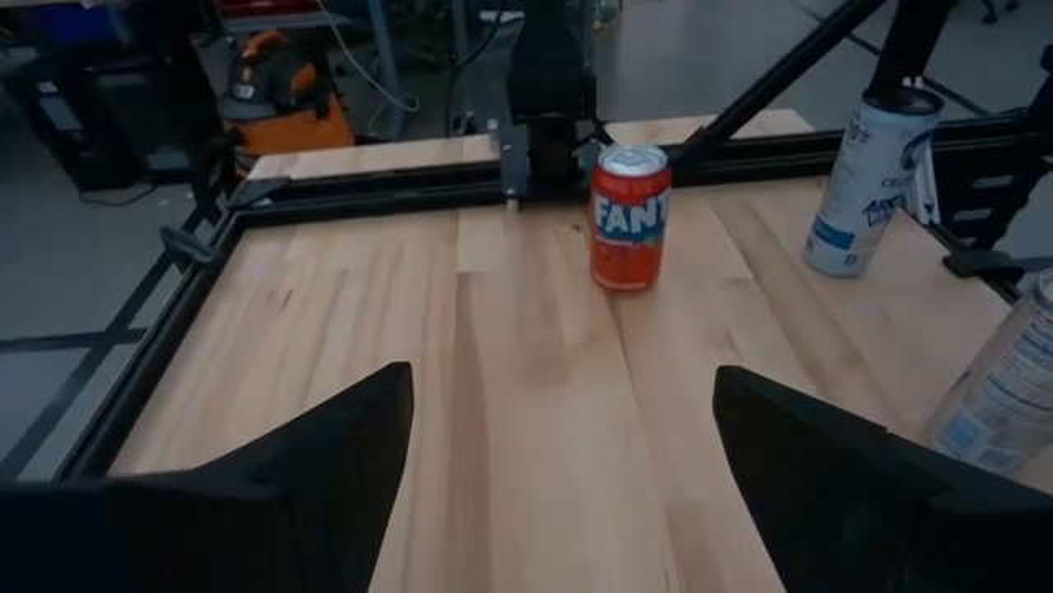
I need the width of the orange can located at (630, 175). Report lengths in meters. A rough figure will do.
That'd be about 0.06 m.
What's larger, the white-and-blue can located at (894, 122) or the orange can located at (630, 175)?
The white-and-blue can.
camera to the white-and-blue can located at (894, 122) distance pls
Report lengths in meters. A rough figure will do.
It's roughly 0.39 m from the lens.
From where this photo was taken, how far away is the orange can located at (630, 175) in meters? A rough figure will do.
About 0.41 m from the camera.
